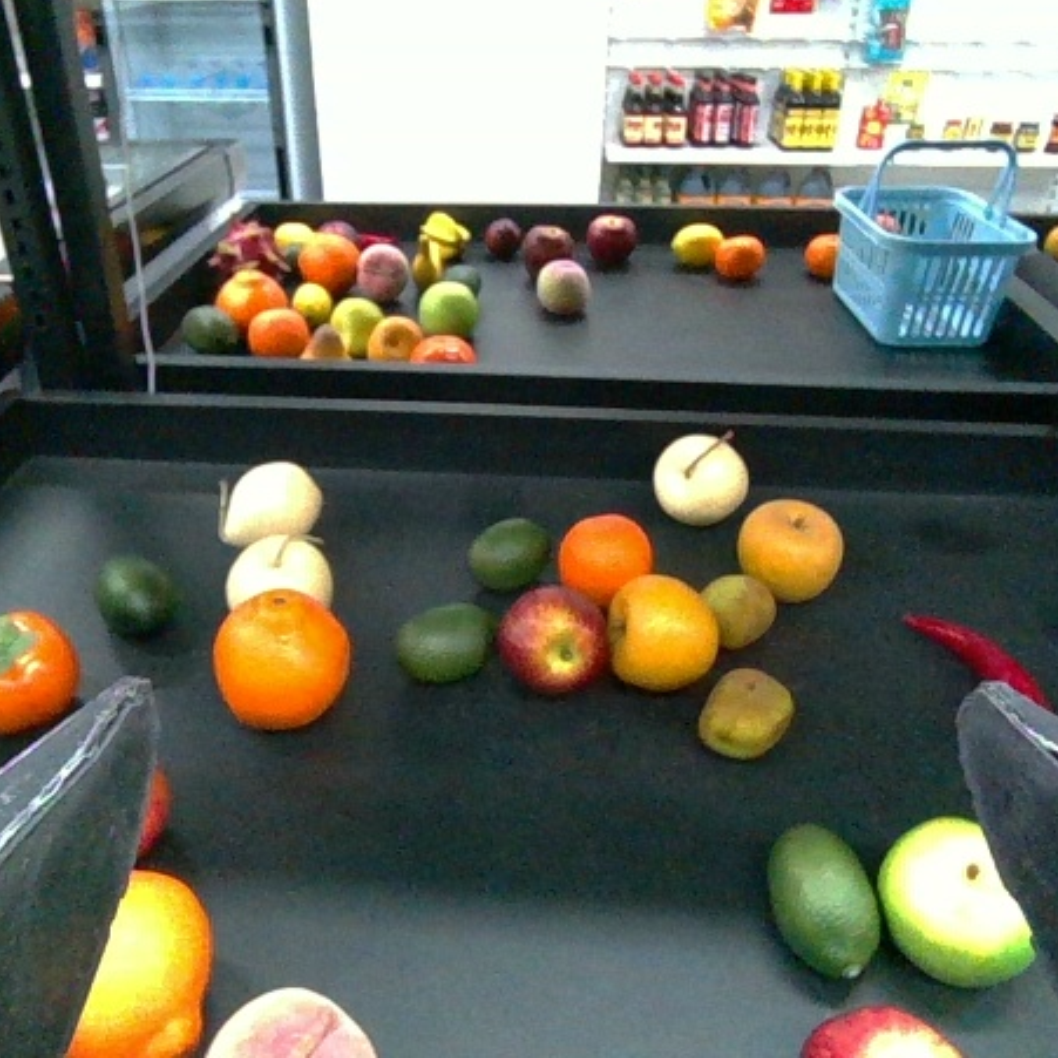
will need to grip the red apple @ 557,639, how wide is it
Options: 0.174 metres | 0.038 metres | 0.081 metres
0.081 metres
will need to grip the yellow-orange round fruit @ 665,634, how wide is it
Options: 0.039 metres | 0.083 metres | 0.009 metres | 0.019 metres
0.083 metres
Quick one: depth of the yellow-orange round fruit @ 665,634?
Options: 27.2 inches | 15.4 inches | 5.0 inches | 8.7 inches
27.2 inches
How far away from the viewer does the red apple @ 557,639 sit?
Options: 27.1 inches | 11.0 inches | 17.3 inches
27.1 inches
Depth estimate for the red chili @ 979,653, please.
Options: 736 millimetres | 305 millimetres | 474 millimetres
736 millimetres
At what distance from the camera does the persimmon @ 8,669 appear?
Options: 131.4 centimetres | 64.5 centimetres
64.5 centimetres
